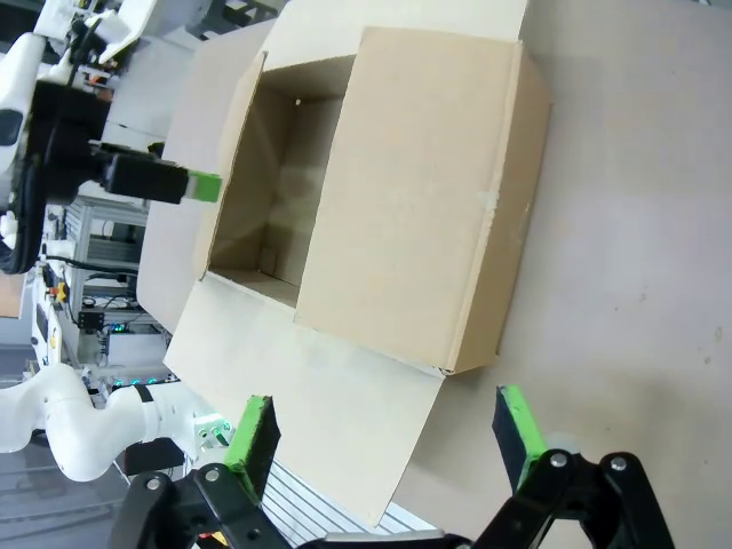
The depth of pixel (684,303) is 10.4 in.
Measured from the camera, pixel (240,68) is 24.9 in away.
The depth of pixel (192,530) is 3.7 in.
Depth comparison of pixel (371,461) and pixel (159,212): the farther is pixel (159,212).
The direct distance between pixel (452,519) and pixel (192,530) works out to 14.1 in.
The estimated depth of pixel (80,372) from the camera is 67.9 in.
